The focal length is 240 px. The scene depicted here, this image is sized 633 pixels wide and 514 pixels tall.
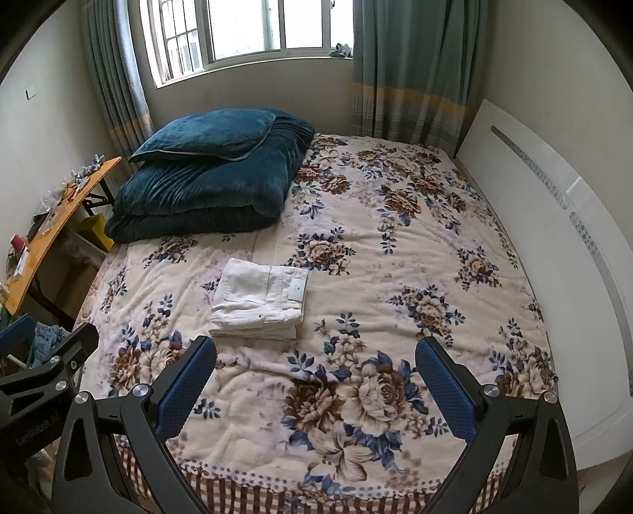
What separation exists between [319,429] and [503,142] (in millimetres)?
1485

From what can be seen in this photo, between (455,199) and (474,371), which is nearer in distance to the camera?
(474,371)

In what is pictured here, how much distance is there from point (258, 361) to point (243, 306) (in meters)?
0.15

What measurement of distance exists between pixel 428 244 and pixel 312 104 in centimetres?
121.4

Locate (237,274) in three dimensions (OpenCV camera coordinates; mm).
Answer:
(-223, 25, 677)

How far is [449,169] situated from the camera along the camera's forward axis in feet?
3.76

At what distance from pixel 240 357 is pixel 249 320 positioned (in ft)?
0.34

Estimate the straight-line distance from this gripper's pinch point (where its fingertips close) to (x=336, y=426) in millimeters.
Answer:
477

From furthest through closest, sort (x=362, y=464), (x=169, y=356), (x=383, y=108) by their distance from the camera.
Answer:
(x=383, y=108), (x=169, y=356), (x=362, y=464)

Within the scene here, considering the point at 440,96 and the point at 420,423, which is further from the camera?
the point at 440,96

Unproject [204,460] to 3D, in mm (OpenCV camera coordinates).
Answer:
(-262, 460, 392)

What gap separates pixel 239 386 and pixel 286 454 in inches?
8.15

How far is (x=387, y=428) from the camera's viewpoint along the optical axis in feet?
1.51

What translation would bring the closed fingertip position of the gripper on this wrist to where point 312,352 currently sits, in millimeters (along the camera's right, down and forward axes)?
(-8, 185, 466)

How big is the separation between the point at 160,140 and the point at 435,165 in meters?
1.41

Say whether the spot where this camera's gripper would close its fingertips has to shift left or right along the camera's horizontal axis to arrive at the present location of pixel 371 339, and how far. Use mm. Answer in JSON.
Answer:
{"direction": "right", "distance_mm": 151}

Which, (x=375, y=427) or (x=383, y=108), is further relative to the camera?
(x=383, y=108)

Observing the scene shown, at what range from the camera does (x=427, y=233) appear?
2.746 feet

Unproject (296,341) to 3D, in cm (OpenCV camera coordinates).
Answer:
(-4.9, 19.6, 61.6)

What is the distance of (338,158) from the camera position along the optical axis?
114.1cm

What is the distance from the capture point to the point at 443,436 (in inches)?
16.75

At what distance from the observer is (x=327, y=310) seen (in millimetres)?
675

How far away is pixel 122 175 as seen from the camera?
5.254 ft

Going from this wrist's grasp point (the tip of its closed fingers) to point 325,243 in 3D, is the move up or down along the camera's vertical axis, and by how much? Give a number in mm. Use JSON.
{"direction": "up", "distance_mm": 114}

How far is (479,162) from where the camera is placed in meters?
1.10

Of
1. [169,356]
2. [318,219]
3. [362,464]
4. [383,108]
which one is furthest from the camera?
[383,108]

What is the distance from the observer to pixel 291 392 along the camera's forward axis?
52.7 centimetres
